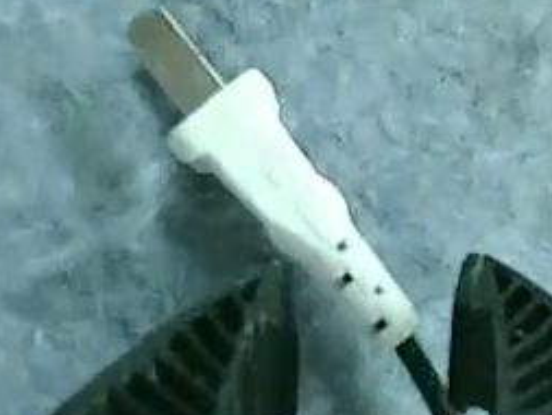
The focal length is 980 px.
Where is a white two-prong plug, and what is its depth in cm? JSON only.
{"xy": [234, 138], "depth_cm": 13.0}
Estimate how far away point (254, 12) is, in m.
0.151
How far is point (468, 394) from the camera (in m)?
0.119
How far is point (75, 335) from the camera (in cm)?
13.2
